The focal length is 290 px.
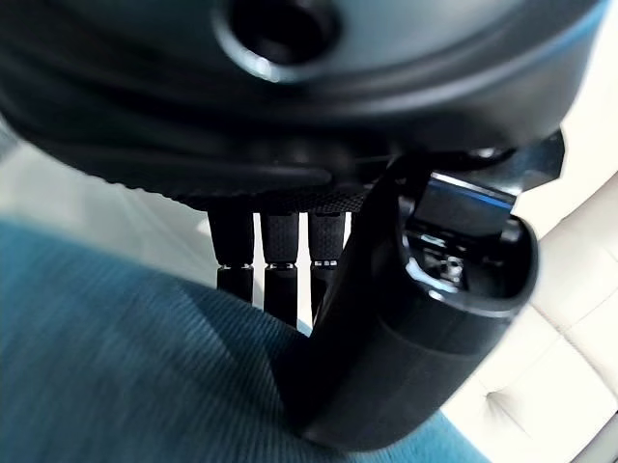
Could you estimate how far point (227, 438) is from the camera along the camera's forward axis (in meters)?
0.065

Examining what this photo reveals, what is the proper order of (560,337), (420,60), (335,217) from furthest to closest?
(560,337)
(335,217)
(420,60)

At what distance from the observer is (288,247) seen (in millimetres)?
129

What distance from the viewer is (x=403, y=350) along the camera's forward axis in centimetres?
5.4

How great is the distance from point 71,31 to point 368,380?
0.242 feet

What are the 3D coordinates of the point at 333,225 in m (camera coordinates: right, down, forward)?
(0.004, -0.007, 0.117)

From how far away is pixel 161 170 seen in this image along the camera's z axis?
6.0 cm

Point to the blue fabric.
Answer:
(126, 367)

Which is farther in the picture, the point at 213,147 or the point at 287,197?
the point at 287,197

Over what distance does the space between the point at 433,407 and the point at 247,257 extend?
9.8 cm

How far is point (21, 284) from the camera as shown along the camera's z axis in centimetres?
7.5

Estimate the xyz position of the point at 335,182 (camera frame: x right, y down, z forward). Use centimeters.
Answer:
(0.3, -1.4, 6.8)

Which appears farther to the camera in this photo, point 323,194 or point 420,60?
point 323,194

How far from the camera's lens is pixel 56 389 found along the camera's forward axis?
0.201 ft

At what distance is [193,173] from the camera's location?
61mm

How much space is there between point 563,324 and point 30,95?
0.753 m

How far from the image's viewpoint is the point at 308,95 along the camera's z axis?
0.150ft
